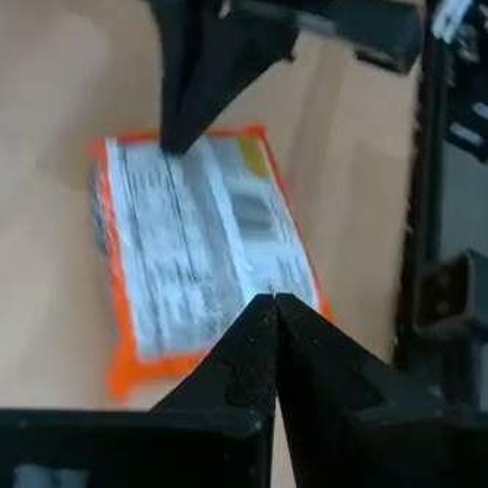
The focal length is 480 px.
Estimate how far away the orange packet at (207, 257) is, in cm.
26.1
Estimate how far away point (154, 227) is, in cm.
24.7
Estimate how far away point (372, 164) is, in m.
0.367
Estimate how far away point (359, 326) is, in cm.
29.7
